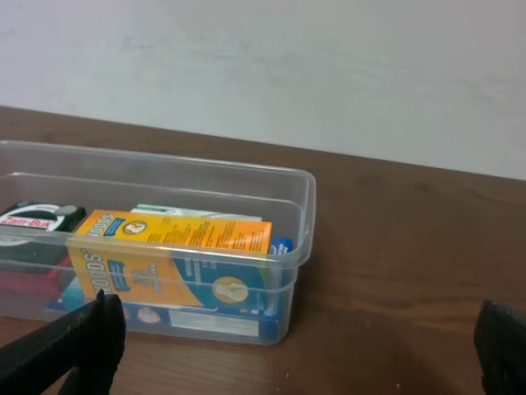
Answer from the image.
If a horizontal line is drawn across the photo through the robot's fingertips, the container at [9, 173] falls above it.
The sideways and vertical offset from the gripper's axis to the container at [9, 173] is 28.1 centimeters to the left and 5.0 centimeters down.
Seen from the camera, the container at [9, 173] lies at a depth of 33.8 centimeters.
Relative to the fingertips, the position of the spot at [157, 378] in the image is lower.
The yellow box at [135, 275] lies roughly 19.0 centimeters from the fingertips.
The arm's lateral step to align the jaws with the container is 28.1 centimeters to the left.
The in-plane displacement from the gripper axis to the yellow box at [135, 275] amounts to 11.5 centimeters to the left and 8.2 centimeters down.
